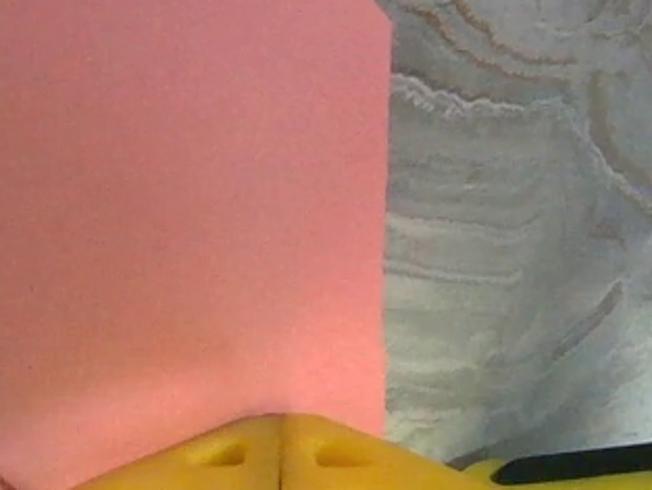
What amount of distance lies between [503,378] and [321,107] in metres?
0.071

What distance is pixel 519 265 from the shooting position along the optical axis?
0.419ft

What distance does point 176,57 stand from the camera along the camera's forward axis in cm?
6.6

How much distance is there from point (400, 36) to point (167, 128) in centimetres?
3.3

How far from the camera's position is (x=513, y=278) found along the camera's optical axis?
0.127m

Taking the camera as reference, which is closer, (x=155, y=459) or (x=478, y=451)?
(x=155, y=459)

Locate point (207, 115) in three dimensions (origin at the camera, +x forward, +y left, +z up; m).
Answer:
(0.071, 0.010, 0.011)

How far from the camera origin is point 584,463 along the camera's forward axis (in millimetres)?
127

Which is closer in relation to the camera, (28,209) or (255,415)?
(28,209)

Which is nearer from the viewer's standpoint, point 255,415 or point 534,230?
point 255,415

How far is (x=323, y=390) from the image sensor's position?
0.321 feet

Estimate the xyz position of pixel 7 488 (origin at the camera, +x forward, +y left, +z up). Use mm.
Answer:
(70, 27, -21)

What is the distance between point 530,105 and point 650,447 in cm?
5.5

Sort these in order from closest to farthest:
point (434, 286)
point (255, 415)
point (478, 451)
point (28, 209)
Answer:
point (28, 209)
point (255, 415)
point (434, 286)
point (478, 451)

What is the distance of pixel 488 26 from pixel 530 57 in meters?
0.012

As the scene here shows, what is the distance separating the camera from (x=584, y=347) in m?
0.157

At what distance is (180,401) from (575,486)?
0.067m

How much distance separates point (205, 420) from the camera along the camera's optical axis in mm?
84

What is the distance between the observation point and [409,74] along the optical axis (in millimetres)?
92

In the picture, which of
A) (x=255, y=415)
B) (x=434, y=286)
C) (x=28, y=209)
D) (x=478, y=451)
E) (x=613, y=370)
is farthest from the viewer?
(x=613, y=370)

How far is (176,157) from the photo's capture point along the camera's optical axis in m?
0.070

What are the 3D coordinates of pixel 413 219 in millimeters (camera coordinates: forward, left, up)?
(103, -11, 3)
